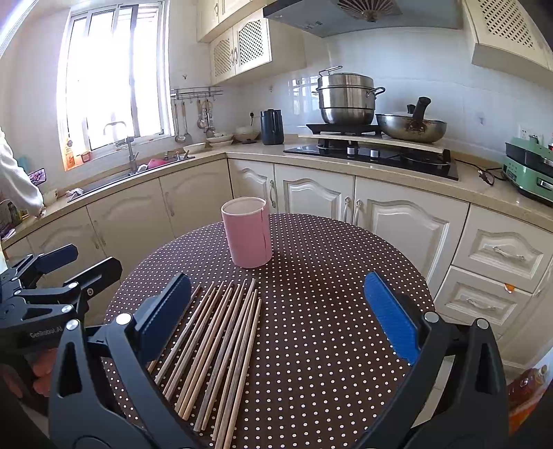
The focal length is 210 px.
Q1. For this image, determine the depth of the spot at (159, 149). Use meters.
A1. I'd estimate 1.412 meters.

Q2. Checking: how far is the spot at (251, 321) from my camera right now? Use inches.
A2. The depth is 10.8 inches.

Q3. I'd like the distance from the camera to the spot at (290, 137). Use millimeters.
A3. It's roughly 1529 millimeters from the lens.

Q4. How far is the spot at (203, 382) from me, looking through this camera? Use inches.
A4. The depth is 7.3 inches.

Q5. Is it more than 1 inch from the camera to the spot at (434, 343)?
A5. Yes.

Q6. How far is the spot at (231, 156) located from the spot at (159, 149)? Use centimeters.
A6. Around 69.9 centimeters, point to point.

